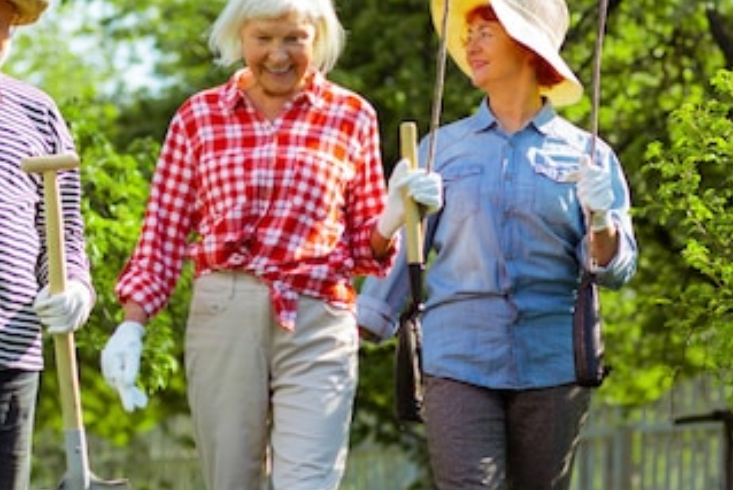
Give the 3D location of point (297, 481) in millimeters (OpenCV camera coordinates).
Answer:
(-154, 528, 4681)

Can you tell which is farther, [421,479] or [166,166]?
[421,479]

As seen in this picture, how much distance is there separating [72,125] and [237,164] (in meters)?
5.72

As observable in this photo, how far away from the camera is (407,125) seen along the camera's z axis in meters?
4.81

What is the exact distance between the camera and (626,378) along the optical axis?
52.2ft

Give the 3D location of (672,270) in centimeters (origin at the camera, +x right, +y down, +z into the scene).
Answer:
(191, 16, 1314)

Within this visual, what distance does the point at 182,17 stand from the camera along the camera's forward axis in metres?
16.8

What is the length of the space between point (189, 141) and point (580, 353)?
105cm

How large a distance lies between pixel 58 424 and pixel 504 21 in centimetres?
1329

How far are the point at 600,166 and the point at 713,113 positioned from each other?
0.47m

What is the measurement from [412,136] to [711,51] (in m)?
9.67

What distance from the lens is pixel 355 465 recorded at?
17.4 m

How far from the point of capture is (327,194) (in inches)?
190

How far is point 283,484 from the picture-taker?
470 centimetres

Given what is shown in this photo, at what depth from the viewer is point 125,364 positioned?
4.69m

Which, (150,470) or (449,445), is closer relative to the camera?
(449,445)

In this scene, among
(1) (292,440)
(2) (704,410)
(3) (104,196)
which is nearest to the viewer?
(1) (292,440)

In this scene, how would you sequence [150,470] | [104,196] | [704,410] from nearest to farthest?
[104,196], [704,410], [150,470]

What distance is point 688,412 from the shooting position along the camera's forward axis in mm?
13708

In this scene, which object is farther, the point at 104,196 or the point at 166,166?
the point at 104,196

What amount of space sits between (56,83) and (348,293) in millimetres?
16920

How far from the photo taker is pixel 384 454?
1702 cm

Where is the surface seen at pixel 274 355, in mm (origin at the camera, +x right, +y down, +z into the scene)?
(-208, 249, 4753)
